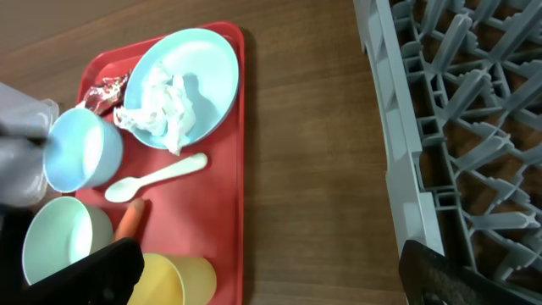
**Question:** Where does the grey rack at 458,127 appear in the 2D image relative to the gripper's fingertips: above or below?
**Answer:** above

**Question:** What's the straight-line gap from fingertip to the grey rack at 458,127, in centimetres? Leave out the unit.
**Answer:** 27.2

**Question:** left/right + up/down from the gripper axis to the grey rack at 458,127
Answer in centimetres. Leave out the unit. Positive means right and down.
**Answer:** 19.2, 2.1

